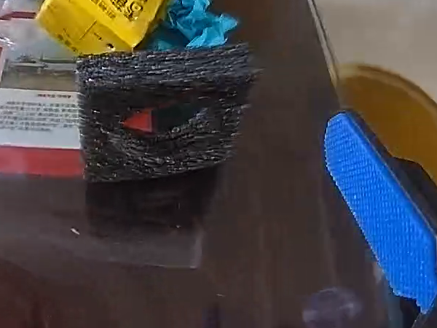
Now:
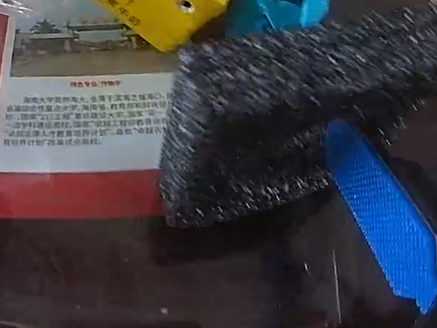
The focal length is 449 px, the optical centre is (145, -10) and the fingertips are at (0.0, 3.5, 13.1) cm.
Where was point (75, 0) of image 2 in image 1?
[46, 41]
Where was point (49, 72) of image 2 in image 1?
[25, 87]
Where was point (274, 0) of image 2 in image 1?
[170, 46]
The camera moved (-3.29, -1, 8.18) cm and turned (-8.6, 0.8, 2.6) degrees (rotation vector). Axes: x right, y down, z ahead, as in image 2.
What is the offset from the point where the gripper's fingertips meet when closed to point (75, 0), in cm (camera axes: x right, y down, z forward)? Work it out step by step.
Match in image 1: (46, 41)
Lens distortion: too large to triangulate
Depth ≈ 18.7 cm
Right of the camera = (x - centre x) · depth / focal length = (75 - 145) · 18.7 / 449 = -2.9 cm
Down from the camera = (y - centre y) · depth / focal length = (0 - (-10)) · 18.7 / 449 = 0.4 cm
Offset = (right, down, depth) - fingertips = (-2.9, 0.4, 18.7) - (0.0, 3.5, 13.1) = (-2.9, -3.1, 5.6) cm
Is that point where the fingertips would close? no
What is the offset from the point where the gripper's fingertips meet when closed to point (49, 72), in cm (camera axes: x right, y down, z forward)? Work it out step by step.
Match in image 1: (25, 87)
Lens distortion: small
Without the rotation = (25, 87) rotated by (8.6, -0.8, -2.6) degrees = (24, 24)
Parallax in y = 24 - 72 = -48 px
Pixels from centre = 24 - (-10) = 34 px
Depth = (focal length · move down - pixels from centre · move ahead) / parallax = (449 · (-1) - 34 · 8.18) / (-48) = (-449 - 278.12) / (-48) = -727.12 / (-48) = 15.1 cm
Right of the camera = (x - centre x) · depth / focal length = (49 - 145) · 15.1 / 449 = -3.2 cm
Down from the camera = (y - centre y) · depth / focal length = (72 - (-10)) · 15.1 / 449 = 2.8 cm
Offset = (right, down, depth) - fingertips = (-3.2, 2.8, 15.1) - (0.0, 3.5, 13.1) = (-3.2, -0.7, 2.0) cm
Is that point where the fingertips would close? no
